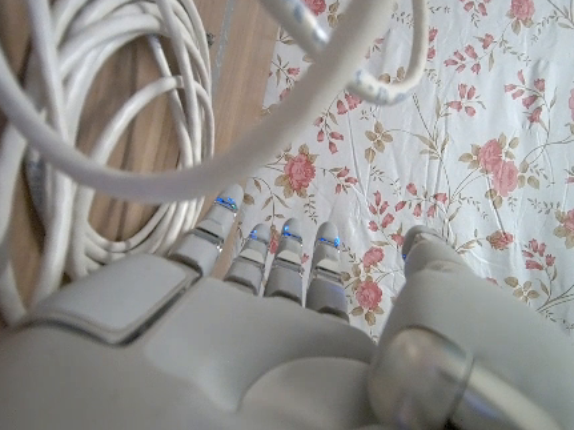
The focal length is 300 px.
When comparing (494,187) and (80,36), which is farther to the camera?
(494,187)

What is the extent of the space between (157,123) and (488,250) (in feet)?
1.94

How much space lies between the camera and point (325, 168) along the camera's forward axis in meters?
0.55

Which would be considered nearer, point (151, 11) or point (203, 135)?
point (151, 11)

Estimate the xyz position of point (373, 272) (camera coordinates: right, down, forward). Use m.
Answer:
(0.162, 0.099, 0.539)

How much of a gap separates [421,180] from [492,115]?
0.18 metres

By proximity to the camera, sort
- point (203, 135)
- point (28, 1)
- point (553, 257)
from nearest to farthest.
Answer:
point (28, 1) < point (203, 135) < point (553, 257)

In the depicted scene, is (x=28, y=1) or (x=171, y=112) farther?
(x=171, y=112)

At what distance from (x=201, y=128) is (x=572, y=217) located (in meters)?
0.68

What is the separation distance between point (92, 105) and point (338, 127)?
0.47m

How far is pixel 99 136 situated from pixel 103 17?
0.130 ft

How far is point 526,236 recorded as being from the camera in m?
0.54

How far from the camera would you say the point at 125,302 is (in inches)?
2.47

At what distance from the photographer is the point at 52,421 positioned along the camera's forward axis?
0.04 m

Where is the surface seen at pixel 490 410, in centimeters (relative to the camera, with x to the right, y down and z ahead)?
(3.2, 2.8, 4.3)

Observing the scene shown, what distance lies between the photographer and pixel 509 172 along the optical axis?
548 mm

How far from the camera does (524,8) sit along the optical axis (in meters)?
0.56

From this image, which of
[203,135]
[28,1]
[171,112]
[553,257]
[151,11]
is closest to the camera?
[28,1]

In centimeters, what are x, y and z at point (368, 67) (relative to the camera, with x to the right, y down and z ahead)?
(15.3, -25.3, 56.1)

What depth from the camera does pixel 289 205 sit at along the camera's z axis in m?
0.55

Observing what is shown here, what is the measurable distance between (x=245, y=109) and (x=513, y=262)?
545 millimetres

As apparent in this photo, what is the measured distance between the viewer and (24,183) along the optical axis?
10.1 cm

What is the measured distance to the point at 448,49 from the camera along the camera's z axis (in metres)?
0.56
